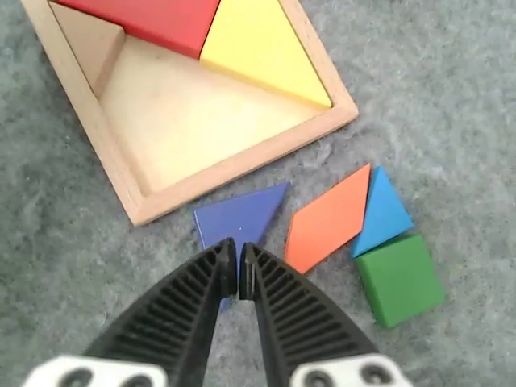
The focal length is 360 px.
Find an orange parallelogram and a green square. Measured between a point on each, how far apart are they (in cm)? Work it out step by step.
Orange parallelogram: at (330, 220), depth ≈ 17.6 cm
Green square: at (399, 279), depth ≈ 17.6 cm
Offset in the image plane ≈ 4.4 cm
Depth offset = 17.6 - 17.6 = 0.0 cm
Distance = √(offset in the image plane² + depth offset²) = √(4.4² + 0.0²) = 4.4 cm
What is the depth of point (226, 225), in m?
0.17
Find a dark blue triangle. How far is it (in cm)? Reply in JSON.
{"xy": [240, 218], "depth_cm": 17.0}
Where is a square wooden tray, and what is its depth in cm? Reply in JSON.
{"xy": [91, 113], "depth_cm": 16.3}
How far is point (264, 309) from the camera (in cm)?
9.5
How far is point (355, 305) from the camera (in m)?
0.18
